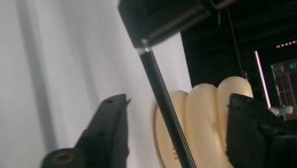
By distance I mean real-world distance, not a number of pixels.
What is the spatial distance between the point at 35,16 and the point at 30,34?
13mm

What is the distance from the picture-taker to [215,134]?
0.720 feet

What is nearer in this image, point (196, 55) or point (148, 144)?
point (148, 144)

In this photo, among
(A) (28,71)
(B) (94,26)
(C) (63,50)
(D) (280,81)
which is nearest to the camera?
(A) (28,71)

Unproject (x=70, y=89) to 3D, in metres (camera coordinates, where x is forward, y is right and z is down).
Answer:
(0.152, -0.047, 0.004)

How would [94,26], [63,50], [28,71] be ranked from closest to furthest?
[28,71] → [63,50] → [94,26]

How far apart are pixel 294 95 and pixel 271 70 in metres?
0.214

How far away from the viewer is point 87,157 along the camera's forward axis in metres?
0.069

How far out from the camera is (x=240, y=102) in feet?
0.302

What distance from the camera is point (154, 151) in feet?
0.803

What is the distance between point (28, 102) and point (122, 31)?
136 millimetres

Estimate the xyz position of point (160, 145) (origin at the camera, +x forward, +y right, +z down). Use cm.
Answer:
(24.0, 1.2, 6.0)

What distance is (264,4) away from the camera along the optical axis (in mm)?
2004

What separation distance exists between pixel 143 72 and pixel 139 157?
9.2 cm

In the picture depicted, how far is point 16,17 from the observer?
127 mm

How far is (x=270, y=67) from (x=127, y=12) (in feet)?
5.592

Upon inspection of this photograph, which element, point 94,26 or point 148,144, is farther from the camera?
point 148,144

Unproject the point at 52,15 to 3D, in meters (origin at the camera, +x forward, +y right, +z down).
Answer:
(0.153, -0.057, -0.041)

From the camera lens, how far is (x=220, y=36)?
6.792 feet

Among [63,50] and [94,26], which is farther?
[94,26]

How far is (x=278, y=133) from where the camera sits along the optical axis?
2.70 inches

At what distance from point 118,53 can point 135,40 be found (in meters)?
0.100

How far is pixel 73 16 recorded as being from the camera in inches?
6.77
